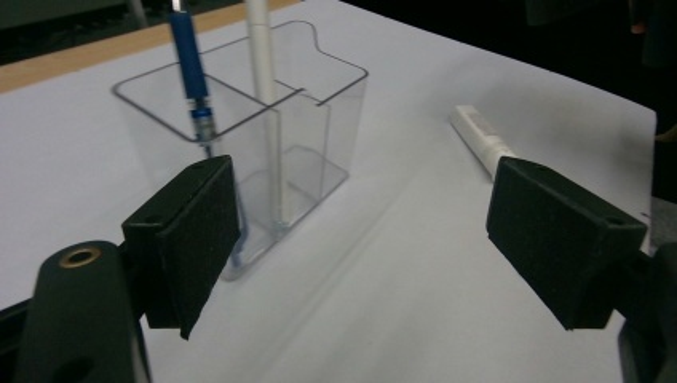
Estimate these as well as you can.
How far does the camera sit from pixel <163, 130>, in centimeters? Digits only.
13.6
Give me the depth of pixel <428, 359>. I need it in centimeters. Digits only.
18.1
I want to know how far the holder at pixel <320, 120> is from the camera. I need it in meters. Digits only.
0.191
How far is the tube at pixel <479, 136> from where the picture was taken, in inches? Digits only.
11.7
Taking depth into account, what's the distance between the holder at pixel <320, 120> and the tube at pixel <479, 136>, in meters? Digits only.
0.168
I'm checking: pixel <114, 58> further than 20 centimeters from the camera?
yes
